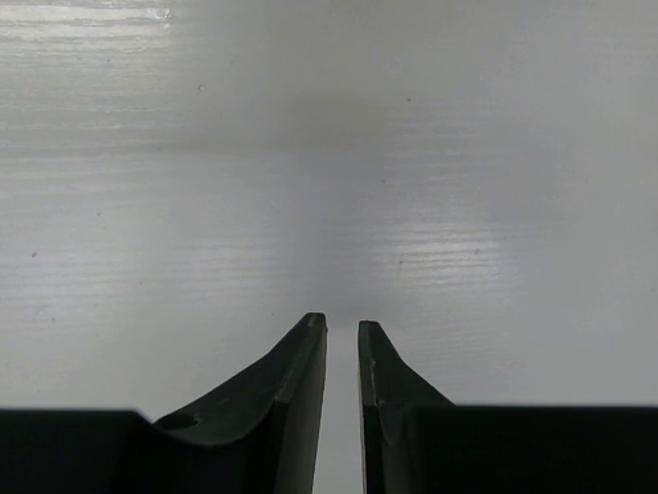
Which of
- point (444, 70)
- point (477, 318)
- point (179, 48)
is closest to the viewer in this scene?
point (179, 48)

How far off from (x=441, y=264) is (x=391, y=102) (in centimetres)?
7.8

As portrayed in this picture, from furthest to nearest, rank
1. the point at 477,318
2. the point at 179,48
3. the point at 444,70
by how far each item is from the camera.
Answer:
the point at 477,318 > the point at 444,70 > the point at 179,48

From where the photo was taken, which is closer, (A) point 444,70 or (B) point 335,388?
(A) point 444,70

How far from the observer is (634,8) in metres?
0.210

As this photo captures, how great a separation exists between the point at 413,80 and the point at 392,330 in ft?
0.376

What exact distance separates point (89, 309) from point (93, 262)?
2.1 centimetres

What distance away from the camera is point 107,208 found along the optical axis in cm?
20.1

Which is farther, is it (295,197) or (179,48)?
(295,197)

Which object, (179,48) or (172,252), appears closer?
(179,48)

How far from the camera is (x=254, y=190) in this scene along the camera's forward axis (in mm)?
209

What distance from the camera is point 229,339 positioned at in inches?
9.20

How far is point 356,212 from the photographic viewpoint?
0.726 ft

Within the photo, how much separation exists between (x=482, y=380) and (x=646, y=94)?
160 mm

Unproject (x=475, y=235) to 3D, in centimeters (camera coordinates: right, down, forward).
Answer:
(6.8, -0.5, 23.7)

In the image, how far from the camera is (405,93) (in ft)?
0.675

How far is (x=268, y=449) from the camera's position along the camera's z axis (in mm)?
67

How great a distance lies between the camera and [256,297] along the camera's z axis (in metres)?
0.228

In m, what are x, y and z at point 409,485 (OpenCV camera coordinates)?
(0.006, 0.018, 0.038)

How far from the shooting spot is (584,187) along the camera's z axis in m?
0.239

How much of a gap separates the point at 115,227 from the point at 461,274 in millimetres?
152

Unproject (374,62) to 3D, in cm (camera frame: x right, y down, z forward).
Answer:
(1.7, -7.0, 19.9)

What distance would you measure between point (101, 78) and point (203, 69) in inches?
1.35
